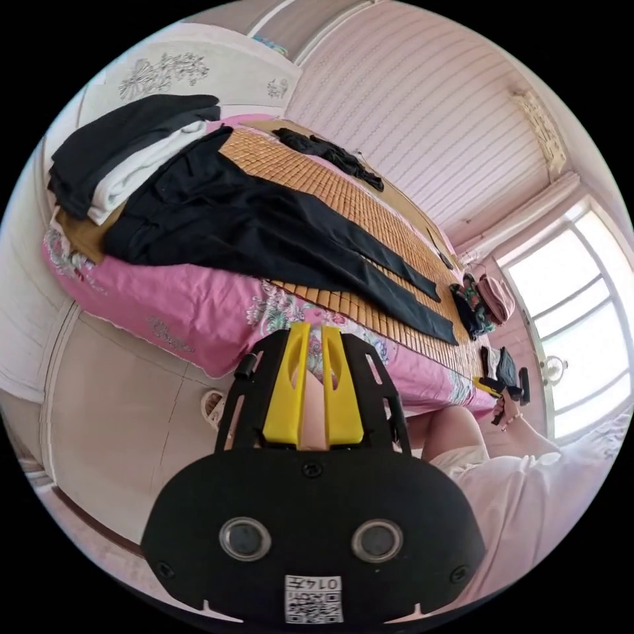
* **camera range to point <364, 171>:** 122 centimeters
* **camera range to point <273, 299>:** 40 centimeters
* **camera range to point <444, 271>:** 131 centimeters
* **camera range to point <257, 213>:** 44 centimeters
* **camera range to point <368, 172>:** 128 centimeters
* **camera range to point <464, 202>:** 185 centimeters
